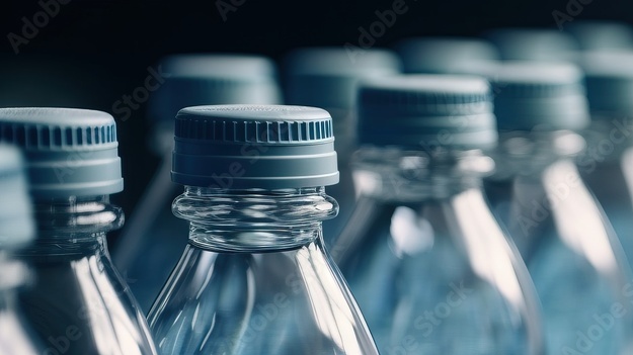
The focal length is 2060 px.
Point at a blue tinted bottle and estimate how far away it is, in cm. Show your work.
Position in the image: (155, 203)
Endpoints: (129, 284), (222, 56)
Apparent size = √((222 - 129)² + (284 - 56)²) = 246 px
Real size ≈ 6.7 cm
Depth = focal length · real size / apparent size = 2060 · 6.7 / 246 = 56.1 cm
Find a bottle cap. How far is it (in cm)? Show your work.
Position in the image: (253, 148)
Endpoints: (174, 148), (332, 148)
Apparent size = 332 - 174 = 158 px
Real size ≈ 3.2 cm
Depth = focal length · real size / apparent size = 2060 · 3.2 / 158 = 41.7 cm
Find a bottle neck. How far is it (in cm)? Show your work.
Position in the image: (253, 217)
Endpoints: (176, 215), (336, 213)
Apparent size = √((336 - 176)² + (215 - 213)²) = 160 px
Real size ≈ 3.4 cm
Depth = focal length · real size / apparent size = 2060 · 3.4 / 160 = 43.8 cm
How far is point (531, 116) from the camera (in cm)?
53.9
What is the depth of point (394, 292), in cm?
52.9
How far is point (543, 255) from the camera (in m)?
0.582
